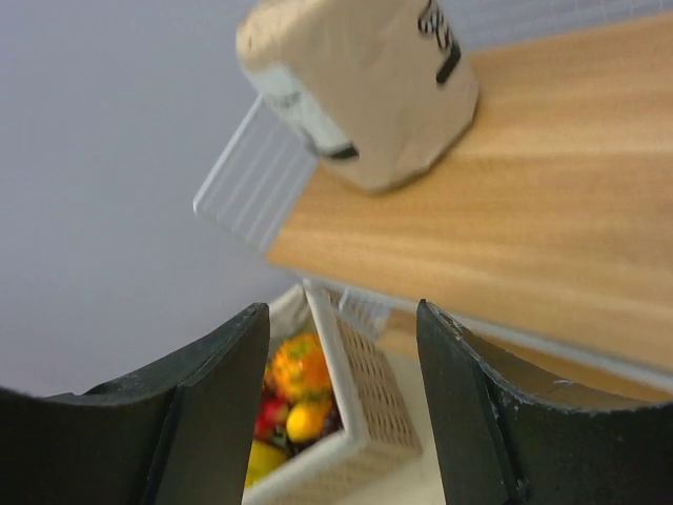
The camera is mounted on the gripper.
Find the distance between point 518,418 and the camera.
approximately 6.3 centimetres
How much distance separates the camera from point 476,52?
approximately 29.1 centimetres
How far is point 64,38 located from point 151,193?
approximately 19.4 centimetres
